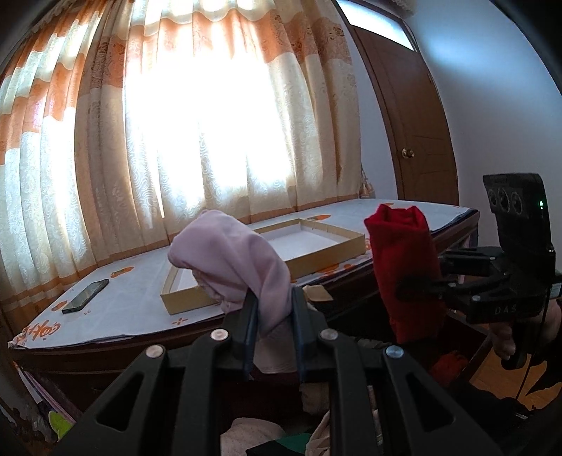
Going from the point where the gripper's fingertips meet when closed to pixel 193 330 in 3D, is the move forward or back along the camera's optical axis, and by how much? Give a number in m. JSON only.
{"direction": "forward", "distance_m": 0.074}

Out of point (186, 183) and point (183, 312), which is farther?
point (186, 183)

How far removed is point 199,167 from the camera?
66.5 cm

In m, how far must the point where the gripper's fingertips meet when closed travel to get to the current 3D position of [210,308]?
0.14

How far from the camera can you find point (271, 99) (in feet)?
2.25

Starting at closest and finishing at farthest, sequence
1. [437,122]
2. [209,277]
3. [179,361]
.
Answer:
[179,361] → [209,277] → [437,122]

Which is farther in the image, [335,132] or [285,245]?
[335,132]

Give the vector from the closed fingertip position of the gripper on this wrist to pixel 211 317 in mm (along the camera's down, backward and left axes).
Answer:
(50, -85, 68)

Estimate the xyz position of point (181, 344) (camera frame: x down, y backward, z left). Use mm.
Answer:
(115, -199, 101)

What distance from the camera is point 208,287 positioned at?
0.12 metres

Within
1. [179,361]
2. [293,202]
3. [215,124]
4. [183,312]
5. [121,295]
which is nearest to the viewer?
[179,361]

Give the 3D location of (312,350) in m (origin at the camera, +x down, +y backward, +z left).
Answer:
(0.040, -0.070, -0.014)

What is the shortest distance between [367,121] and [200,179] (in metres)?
0.82

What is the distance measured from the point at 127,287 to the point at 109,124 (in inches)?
23.40

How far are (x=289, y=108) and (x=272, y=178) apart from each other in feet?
0.92

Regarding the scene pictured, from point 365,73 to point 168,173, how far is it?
1.09 metres

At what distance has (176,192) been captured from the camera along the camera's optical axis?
0.65m

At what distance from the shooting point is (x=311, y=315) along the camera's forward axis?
0.295 feet

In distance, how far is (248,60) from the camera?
0.62 metres

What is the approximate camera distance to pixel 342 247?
0.29 m

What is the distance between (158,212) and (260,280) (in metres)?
0.68

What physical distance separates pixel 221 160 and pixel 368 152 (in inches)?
26.77

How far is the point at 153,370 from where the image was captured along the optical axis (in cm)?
5.3

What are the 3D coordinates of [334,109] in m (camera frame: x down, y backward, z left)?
(-0.528, -0.733, -0.245)

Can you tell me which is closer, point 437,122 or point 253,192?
point 253,192

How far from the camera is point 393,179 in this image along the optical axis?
3.173 feet

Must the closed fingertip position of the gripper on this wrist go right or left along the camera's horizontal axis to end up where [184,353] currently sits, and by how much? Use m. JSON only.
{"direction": "left", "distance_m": 0.034}
